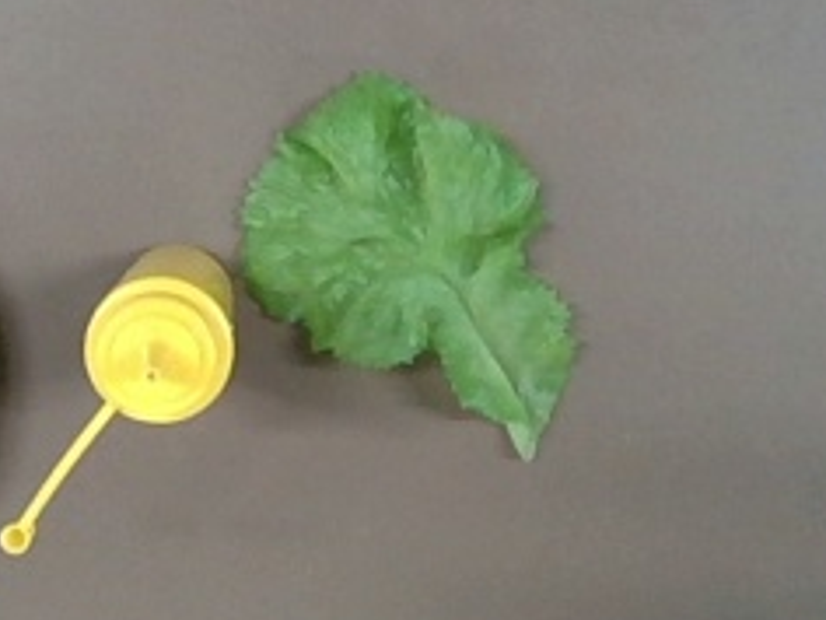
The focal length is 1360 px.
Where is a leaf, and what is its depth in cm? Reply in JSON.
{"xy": [390, 218], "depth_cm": 56.0}
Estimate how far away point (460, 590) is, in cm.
58.3
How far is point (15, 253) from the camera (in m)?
0.577
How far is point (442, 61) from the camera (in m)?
0.568
